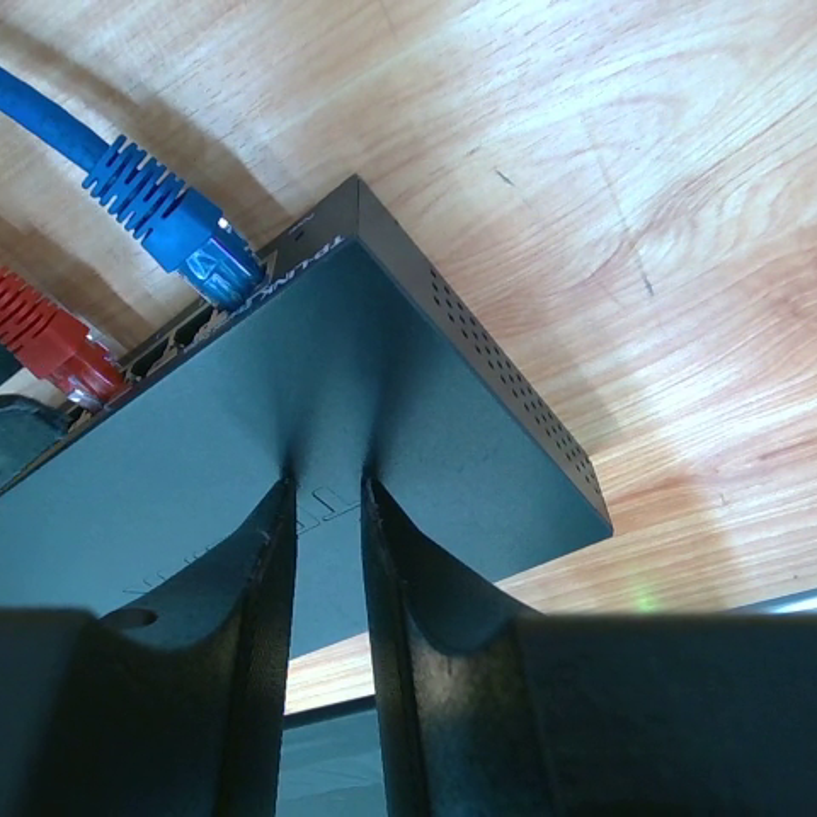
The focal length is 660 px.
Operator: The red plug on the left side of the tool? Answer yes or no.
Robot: yes
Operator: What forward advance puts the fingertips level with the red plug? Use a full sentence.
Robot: Ignoring sideways offset, the red plug is ahead of the fingertips along the approach axis by 1.5 centimetres.
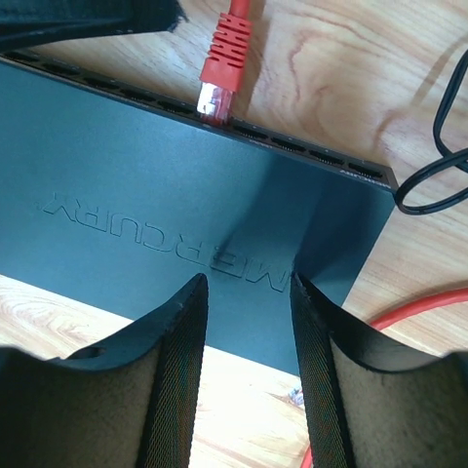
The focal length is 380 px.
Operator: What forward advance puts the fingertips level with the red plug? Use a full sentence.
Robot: Ignoring sideways offset, the red plug is ahead of the fingertips along the approach axis by 4.1 centimetres.
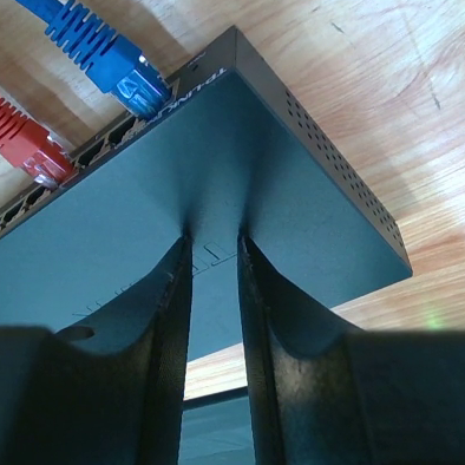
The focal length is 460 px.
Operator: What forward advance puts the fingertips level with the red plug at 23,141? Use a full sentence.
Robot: Ignoring sideways offset, the red plug at 23,141 is ahead of the fingertips along the approach axis by 1.5 centimetres.
